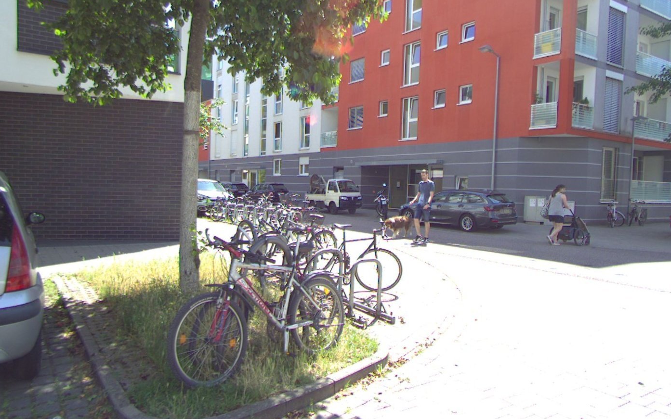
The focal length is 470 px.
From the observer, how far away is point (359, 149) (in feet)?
95.9

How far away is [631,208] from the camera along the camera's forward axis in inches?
881

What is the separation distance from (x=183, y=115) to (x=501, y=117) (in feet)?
62.4

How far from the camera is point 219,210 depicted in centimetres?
1639

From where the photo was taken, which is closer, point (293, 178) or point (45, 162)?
point (45, 162)

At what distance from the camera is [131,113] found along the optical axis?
9.98 m

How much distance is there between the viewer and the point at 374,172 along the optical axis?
30.1 m

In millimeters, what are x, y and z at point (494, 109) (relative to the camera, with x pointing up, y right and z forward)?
(4278, 7003, 21789)

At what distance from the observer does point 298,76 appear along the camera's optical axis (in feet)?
13.2

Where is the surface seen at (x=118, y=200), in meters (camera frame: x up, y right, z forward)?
(0.19, -4.76, 10.00)

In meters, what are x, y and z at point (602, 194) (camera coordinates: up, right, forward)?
(0.65, 11.57, 21.99)

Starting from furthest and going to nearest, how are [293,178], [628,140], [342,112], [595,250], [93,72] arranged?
[293,178]
[342,112]
[628,140]
[595,250]
[93,72]

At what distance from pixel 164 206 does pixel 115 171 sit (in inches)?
50.1

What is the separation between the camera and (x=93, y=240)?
943 centimetres

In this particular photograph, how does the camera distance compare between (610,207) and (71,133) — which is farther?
(610,207)

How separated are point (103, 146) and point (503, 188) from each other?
1703 centimetres

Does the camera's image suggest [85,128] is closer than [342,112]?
Yes

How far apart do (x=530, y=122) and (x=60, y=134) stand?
17742 mm

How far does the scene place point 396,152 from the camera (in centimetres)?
2672

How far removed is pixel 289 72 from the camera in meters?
3.92

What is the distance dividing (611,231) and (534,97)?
6.18 meters

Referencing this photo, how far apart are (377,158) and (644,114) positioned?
1267cm

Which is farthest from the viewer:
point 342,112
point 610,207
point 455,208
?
point 342,112
